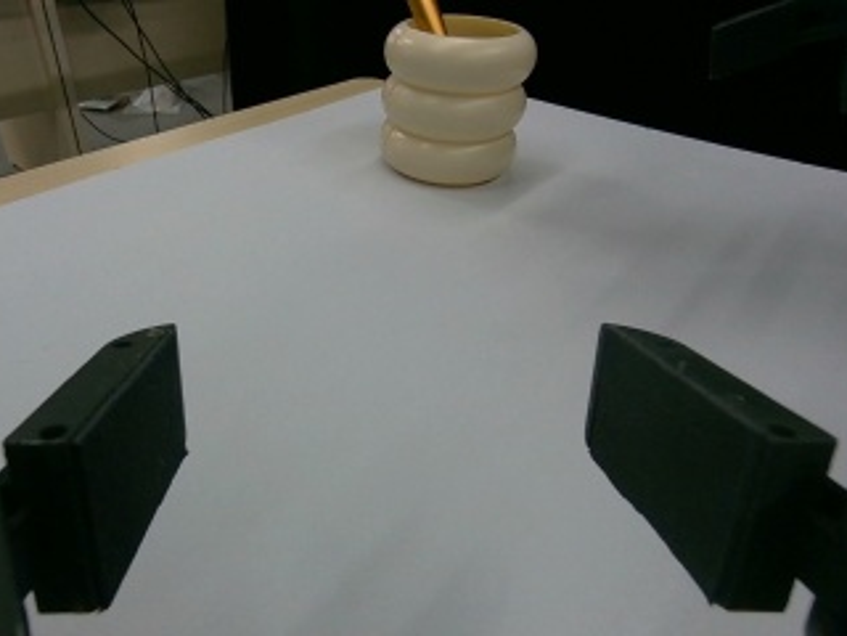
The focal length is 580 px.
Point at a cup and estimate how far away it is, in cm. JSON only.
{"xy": [451, 94], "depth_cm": 38.0}
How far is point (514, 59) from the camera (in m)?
0.376
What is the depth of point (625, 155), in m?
0.501
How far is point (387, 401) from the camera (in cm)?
24.8
